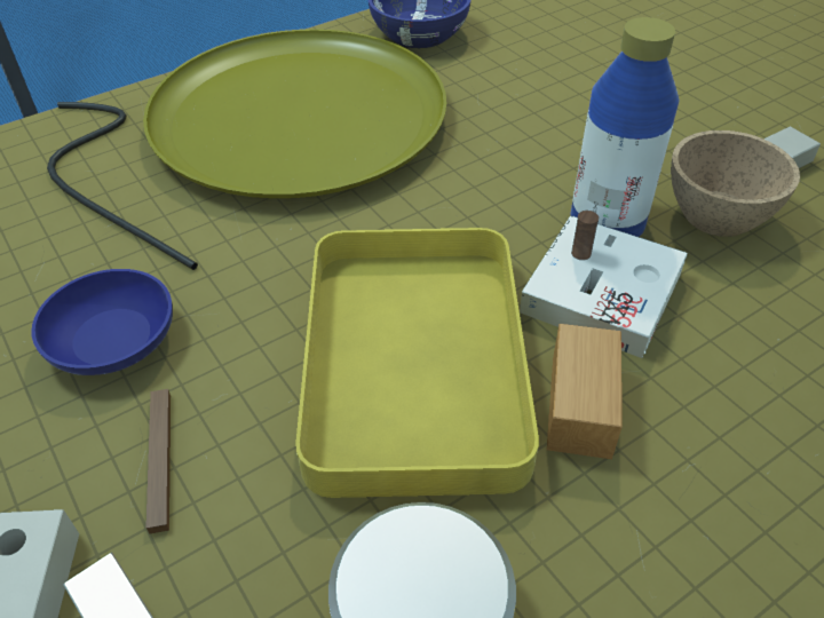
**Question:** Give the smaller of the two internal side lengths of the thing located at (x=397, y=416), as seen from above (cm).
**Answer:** 12

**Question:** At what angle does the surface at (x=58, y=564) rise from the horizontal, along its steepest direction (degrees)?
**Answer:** 90

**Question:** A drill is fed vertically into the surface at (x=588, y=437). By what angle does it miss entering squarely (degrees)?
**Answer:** 90

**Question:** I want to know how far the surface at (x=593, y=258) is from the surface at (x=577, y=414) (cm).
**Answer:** 14

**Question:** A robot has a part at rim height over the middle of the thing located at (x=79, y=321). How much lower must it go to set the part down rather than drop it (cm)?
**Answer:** 2

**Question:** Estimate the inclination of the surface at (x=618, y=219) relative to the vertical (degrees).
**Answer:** 0

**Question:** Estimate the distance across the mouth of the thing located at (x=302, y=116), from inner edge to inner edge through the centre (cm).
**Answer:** 25

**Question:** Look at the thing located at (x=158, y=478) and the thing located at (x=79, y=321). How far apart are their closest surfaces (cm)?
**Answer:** 2

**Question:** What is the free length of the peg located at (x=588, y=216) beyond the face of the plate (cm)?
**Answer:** 3

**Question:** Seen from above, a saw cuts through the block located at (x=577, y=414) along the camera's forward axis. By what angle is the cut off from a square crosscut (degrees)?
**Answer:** 80

